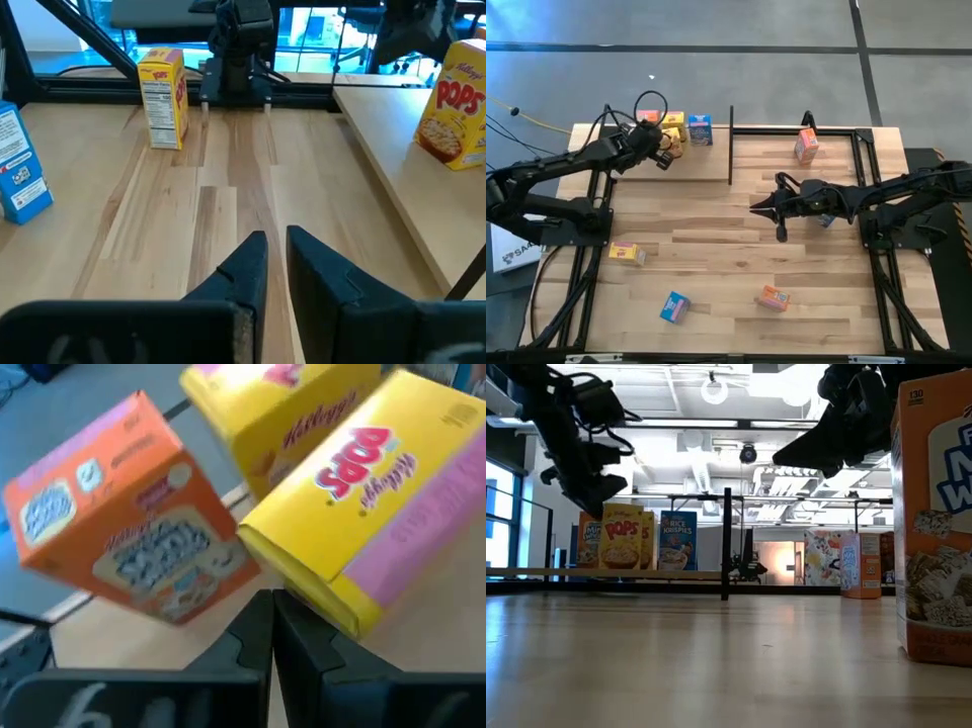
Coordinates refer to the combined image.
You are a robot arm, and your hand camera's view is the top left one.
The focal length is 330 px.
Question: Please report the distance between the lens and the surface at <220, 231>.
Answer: 34.8 centimetres.

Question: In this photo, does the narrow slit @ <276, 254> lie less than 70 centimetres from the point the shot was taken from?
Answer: Yes.

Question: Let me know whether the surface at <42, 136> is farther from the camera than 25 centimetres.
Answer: Yes.

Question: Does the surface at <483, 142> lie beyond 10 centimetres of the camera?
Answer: Yes.

